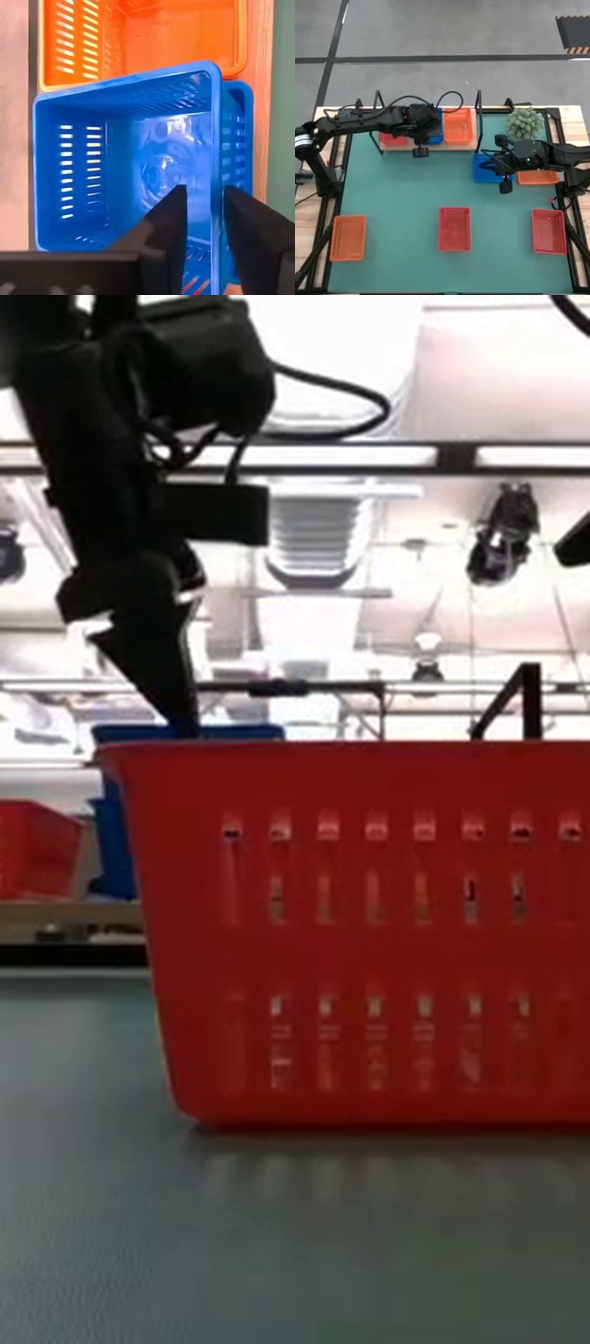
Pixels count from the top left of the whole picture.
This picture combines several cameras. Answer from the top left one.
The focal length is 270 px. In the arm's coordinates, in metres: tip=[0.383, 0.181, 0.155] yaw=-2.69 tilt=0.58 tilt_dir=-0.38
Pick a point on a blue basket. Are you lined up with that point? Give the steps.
Blue basket: pixel (128, 156)
Where the gripper would land: (252, 182)
Offset right in the picture ≈ -0.109 m
Offset up in the picture ≈ 0.024 m
Picture right, in the arm's axes = (cos(yaw), sin(yaw)) = (cos(-2.69), sin(-2.69)) = (-0.900, -0.436)
Picture up, in the arm's axes = (-sin(yaw), cos(yaw)) = (0.436, -0.900)
Move = offset right × picture right + offset up × picture up = -0.109 × (-0.900, -0.436) + 0.024 × (0.436, -0.900) = (0.109, 0.026) m
Target = tip + move = (0.383, 0.181) + (0.109, 0.026) = (0.492, 0.207) m
Distance to move = √(0.109² + 0.026²) = 0.112 m
Lined up (within 0.02 m)? 0.112 ≥ 0.02, so no
